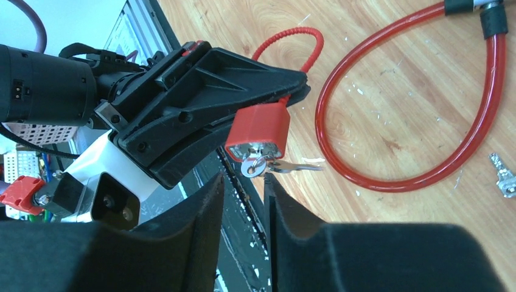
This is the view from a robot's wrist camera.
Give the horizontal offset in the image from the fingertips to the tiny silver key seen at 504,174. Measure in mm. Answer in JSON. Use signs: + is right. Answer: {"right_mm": 236}
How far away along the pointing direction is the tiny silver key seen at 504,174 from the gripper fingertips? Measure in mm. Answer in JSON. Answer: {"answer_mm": 53}
